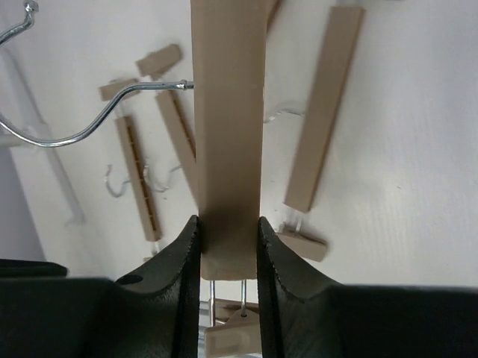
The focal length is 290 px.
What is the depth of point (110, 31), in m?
0.403
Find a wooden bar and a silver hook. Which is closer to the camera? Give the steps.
Wooden bar: at (340, 37), depth ~ 24.4 cm
Silver hook: at (115, 194), depth ~ 48.0 cm
Compare the depths: 24.4 < 48.0
Closer to the camera: wooden bar
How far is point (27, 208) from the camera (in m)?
0.711
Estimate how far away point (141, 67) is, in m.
0.356
